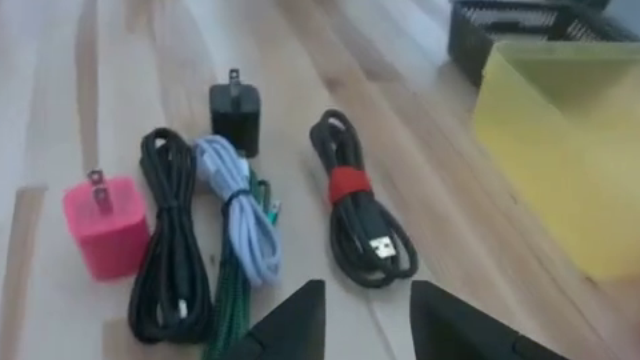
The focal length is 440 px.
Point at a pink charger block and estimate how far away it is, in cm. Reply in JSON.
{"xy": [104, 226], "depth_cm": 19.9}
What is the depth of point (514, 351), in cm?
6.9
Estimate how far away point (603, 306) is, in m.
0.26
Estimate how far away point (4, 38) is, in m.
0.35
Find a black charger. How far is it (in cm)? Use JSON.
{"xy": [235, 112], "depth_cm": 27.0}
